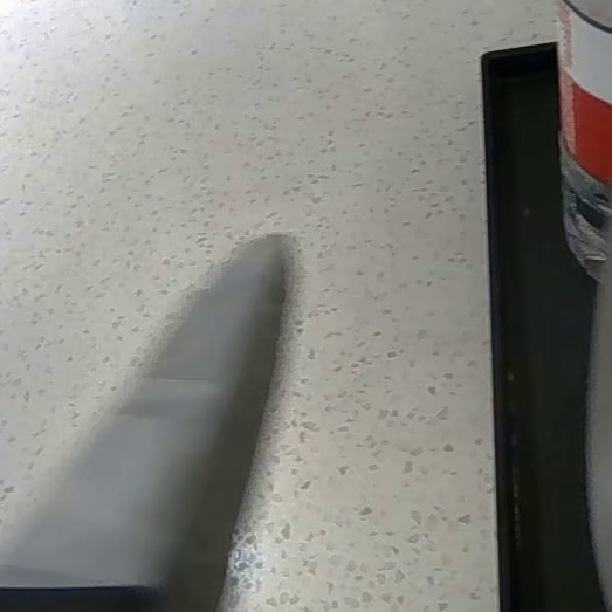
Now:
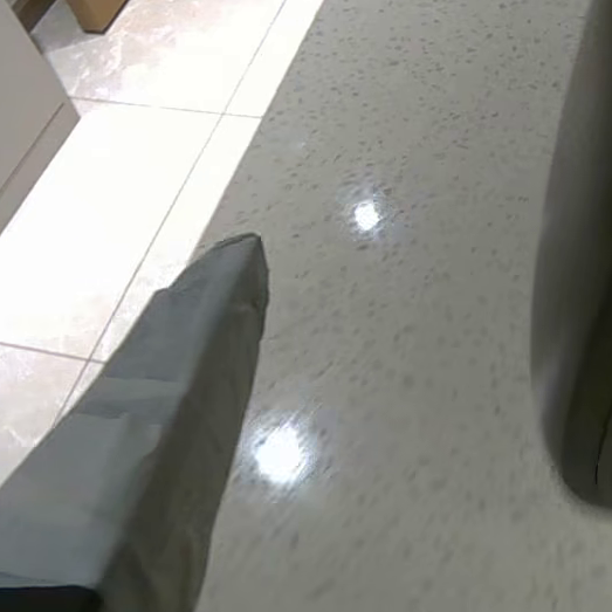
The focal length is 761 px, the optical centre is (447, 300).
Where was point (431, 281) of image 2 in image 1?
out of view
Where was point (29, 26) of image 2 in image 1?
out of view
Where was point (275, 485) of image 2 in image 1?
out of view
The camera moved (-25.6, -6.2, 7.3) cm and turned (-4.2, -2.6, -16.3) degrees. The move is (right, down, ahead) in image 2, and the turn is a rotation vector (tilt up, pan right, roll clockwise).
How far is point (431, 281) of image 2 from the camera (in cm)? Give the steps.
Match in image 1: out of view, so can't triangulate
Depth by eye: about 28.7 cm
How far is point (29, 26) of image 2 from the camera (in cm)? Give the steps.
Match in image 1: out of view, so can't triangulate
Depth by eye: about 183.7 cm
